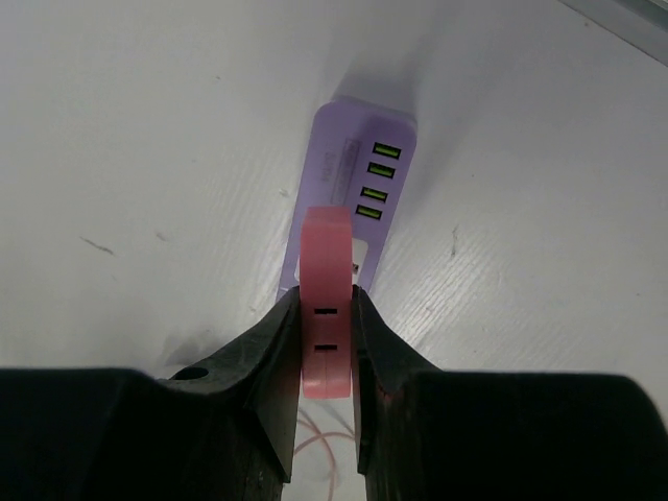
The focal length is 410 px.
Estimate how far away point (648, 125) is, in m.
0.20
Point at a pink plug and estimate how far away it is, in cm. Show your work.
Pixel: (326, 255)
Edges: (301, 302), (350, 302)
Size in the image = 350 − 301 = 49 px
Actual size ≈ 1.5 cm
Distance = focal length × actual size / size in the image = 410 × 1.5 / 49 = 12.6 cm
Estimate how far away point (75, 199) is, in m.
0.26
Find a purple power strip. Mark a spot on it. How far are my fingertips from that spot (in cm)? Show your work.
Where the fingertips would meet: at (327, 299), depth ≈ 14.9 cm
Purple power strip: at (360, 138), depth ≈ 18.8 cm
Ahead = object depth − fingertip depth = 18.8 − 14.9 = 3.9 cm
Right of the fingertips ≈ 1.4 cm
Down from the fingertips ≈ -6.9 cm
Straight-line distance = √(ahead² + right² + down²) = √(3.9² + 1.4² + (-6.9)²) = 8.0 cm
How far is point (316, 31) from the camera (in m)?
0.20
